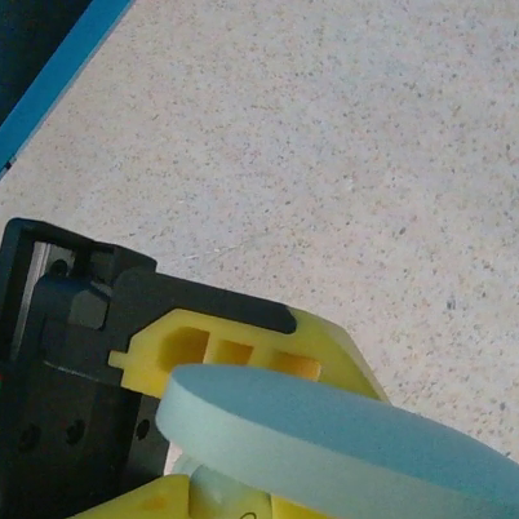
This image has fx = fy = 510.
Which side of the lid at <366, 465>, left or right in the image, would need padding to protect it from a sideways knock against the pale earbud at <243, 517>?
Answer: Left.
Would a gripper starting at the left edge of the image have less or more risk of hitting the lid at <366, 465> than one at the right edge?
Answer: Less.
